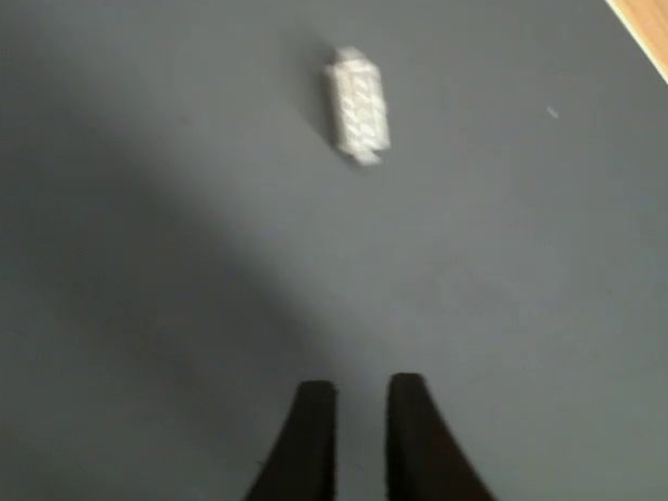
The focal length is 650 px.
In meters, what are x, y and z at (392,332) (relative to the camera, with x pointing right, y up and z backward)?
(0.020, -0.028, -0.222)

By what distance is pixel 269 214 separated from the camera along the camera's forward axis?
21.0 cm

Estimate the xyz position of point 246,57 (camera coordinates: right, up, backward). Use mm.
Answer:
(-27, 59, -201)

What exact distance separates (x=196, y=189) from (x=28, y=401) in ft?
0.286

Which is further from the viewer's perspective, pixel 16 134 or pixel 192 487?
pixel 192 487

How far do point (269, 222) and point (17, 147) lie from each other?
0.258 feet

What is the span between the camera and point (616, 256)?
0.227 meters

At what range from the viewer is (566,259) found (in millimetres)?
225

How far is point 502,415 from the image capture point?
0.760 ft

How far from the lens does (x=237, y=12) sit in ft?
0.651

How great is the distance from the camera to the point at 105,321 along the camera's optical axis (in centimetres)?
21.0

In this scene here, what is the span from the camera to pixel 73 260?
0.205 m

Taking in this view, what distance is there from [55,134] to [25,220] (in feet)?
0.092

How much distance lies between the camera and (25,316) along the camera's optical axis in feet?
0.678

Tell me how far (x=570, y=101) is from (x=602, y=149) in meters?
0.020

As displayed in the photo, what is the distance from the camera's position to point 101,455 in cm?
21.7

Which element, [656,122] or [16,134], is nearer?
[16,134]

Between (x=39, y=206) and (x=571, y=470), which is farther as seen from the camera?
(x=571, y=470)

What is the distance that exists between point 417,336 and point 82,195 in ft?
0.385

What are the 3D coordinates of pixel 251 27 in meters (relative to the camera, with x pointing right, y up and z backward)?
(-0.025, 0.068, -0.200)

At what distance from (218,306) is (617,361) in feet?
0.462
